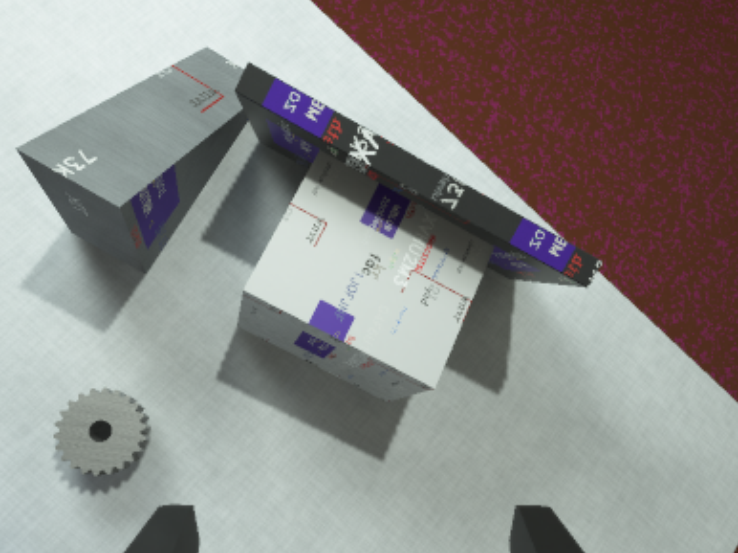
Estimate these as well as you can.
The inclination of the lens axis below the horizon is 68°.
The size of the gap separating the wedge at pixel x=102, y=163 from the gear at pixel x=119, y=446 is 6.5 centimetres.
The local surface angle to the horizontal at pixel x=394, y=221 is 0°.
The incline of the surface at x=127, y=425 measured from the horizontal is 0°.
